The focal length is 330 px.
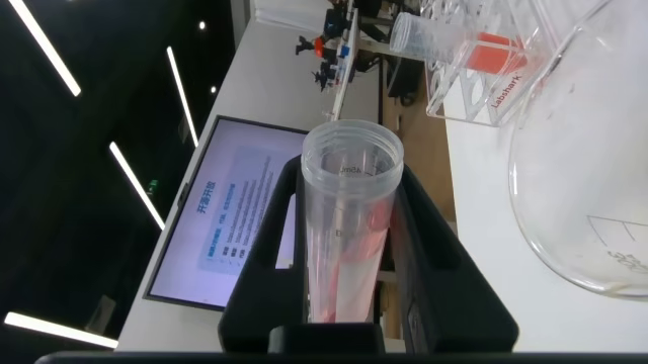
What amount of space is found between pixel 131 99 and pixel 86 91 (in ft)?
2.160

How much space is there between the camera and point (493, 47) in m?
0.265

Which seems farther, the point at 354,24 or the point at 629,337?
the point at 354,24

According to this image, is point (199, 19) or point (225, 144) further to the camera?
point (199, 19)

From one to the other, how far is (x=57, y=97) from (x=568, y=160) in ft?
15.049

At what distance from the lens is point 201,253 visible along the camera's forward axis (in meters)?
2.850

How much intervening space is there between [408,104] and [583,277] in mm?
3138

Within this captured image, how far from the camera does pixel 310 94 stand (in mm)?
4194

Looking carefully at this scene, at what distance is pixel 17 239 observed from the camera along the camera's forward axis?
336.6cm

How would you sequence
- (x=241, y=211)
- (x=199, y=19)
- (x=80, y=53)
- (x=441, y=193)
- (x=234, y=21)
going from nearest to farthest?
(x=441, y=193) → (x=241, y=211) → (x=80, y=53) → (x=199, y=19) → (x=234, y=21)

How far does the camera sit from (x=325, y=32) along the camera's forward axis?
11.308ft

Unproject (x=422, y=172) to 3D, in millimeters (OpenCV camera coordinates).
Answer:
(802, -65, 2516)

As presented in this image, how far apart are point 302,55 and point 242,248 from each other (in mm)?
2910

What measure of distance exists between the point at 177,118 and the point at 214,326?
12.519 ft

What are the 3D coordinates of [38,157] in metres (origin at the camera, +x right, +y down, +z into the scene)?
(-2.978, -0.252, 3.444)

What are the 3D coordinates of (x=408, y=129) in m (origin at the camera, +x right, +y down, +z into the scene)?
(0.848, -0.480, 3.080)

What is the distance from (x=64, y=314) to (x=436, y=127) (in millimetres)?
4758

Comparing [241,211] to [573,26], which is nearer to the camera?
[573,26]

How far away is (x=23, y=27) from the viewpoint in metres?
3.160

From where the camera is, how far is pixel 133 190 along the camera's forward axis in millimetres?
4754

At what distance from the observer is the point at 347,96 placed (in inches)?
178.40

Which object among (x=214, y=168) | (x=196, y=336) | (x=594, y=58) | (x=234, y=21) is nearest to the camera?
(x=594, y=58)

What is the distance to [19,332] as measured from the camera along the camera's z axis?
11.633 ft
